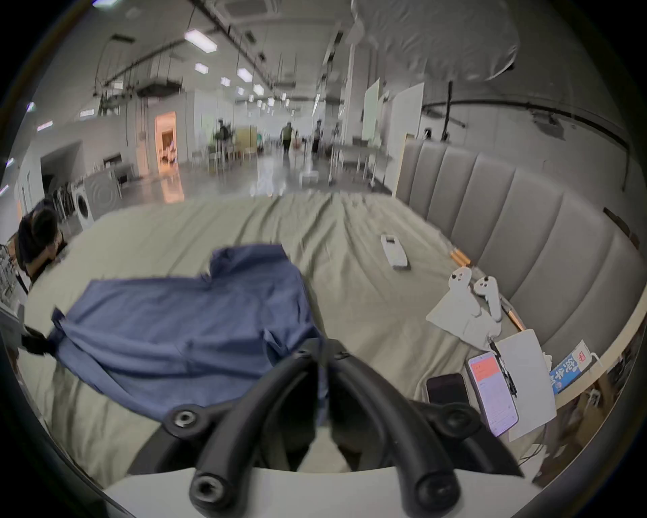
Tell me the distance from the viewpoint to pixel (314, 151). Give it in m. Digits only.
6.151
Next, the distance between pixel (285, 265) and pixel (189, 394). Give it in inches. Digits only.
12.3
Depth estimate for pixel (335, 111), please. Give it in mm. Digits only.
5583
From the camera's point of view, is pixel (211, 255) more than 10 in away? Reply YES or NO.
YES
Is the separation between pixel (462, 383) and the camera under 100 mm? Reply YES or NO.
NO
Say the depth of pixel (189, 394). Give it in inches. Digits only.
7.0
